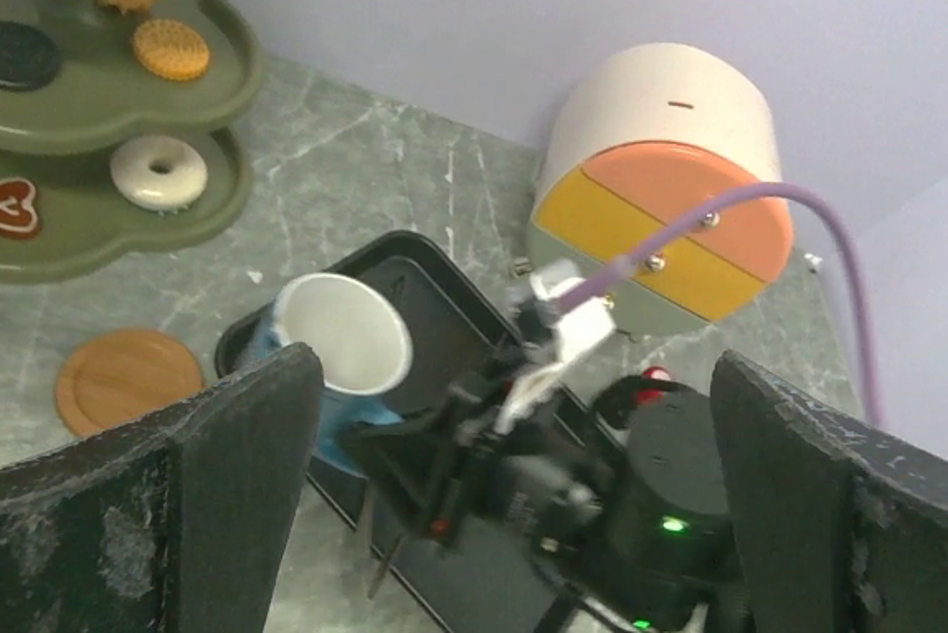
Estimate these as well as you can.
gripper approach distance the blue cup: 7 inches
left or right from the gripper to the blue cup: Left
